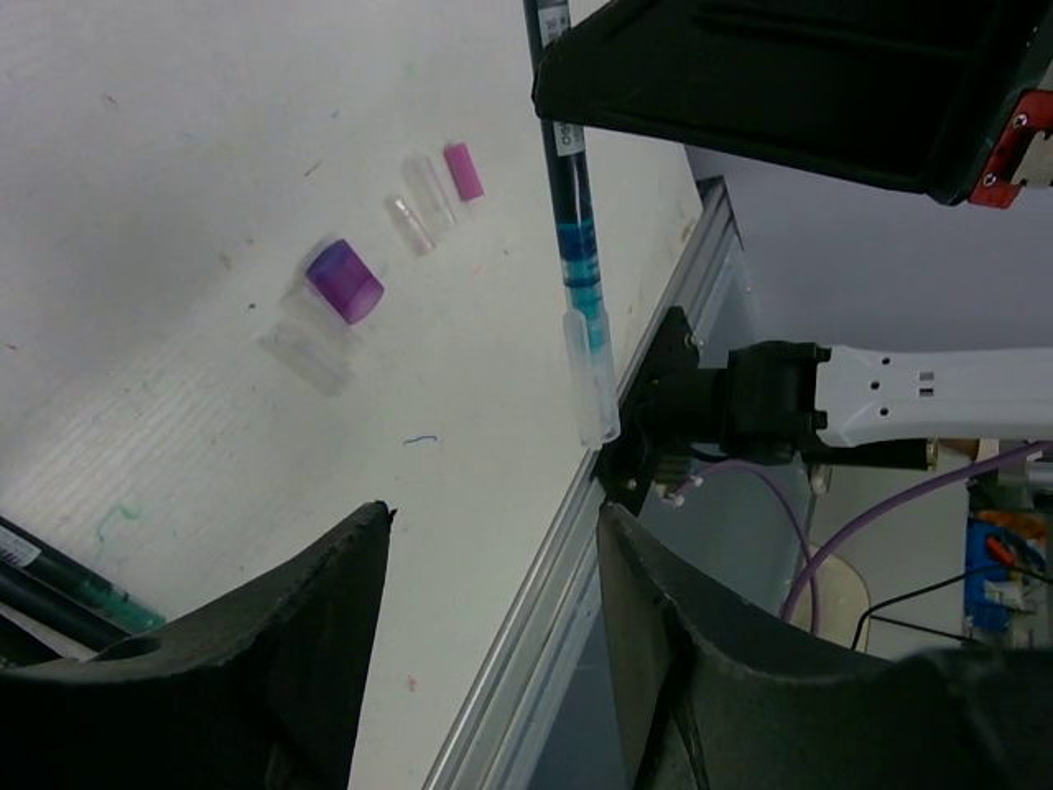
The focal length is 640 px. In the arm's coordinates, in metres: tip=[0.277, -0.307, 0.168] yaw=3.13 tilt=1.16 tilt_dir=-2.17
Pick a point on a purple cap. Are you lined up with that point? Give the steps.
Purple cap: at (338, 272)
Where the gripper would land if it went straight down: (184, 468)
Offset right in the picture ≈ 0.061 m
Offset up in the picture ≈ 0.086 m
Picture right, in the arm's axes = (cos(yaw), sin(yaw)) = (cos(3.13), sin(3.13)) = (-1.000, 0.012)
Picture up, in the arm's axes = (-sin(yaw), cos(yaw)) = (-0.012, -1.000)
Move = offset right × picture right + offset up × picture up = 0.061 × (-1.000, 0.012) + 0.086 × (-0.012, -1.000) = (-0.062, -0.085) m
Target = tip + move = (0.277, -0.307) + (-0.062, -0.085) = (0.215, -0.392) m
Length of the move = √((-0.062)² + (-0.085)²) = 0.105 m
Lined up (within 0.02 m)? 0.105 ≥ 0.02, so no
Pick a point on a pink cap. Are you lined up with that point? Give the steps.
Pink cap: at (458, 160)
Where the gripper would land if it went straight down: (184, 468)
Offset right in the picture ≈ 0.144 m
Offset up in the picture ≈ 0.167 m
Picture right, in the arm's axes = (cos(yaw), sin(yaw)) = (cos(3.13), sin(3.13)) = (-1.000, 0.012)
Picture up, in the arm's axes = (-sin(yaw), cos(yaw)) = (-0.012, -1.000)
Move = offset right × picture right + offset up × picture up = 0.144 × (-1.000, 0.012) + 0.167 × (-0.012, -1.000) = (-0.146, -0.165) m
Target = tip + move = (0.277, -0.307) + (-0.146, -0.165) = (0.131, -0.472) m
Length of the move = √((-0.146)² + (-0.165)²) = 0.220 m
Lined up (within 0.02 m)? 0.220 ≥ 0.02, so no
